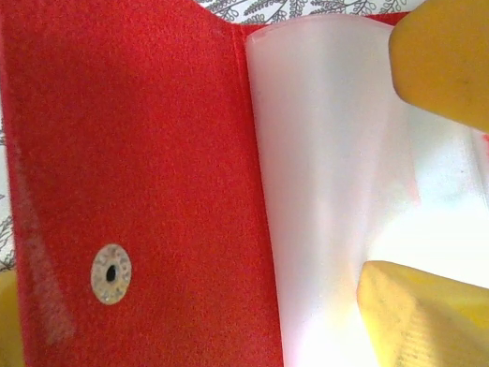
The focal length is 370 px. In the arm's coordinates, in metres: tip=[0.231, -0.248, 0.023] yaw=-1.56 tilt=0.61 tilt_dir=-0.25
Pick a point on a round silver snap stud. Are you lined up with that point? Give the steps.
Round silver snap stud: at (112, 273)
Where the gripper would land if lowered straight down: (200, 282)
Gap right in the picture ≈ -0.020 m
Gap up in the picture ≈ 0.010 m
Picture right, in the arm's axes = (cos(yaw), sin(yaw)) = (cos(-1.56), sin(-1.56)) = (0.011, -1.000)
Picture up, in the arm's axes = (-sin(yaw), cos(yaw)) = (1.000, 0.011)
Move = gap right * picture right + gap up * picture up = -0.020 * (0.011, -1.000) + 0.010 * (1.000, 0.011) = (0.010, 0.020) m
New position = tip + move = (0.231, -0.248) + (0.010, 0.020) = (0.241, -0.228) m
Distance to move = sqrt(0.010^2 + 0.020^2) = 0.022 m
Lined up (within 0.02 m)? 0.022 >= 0.02, so no
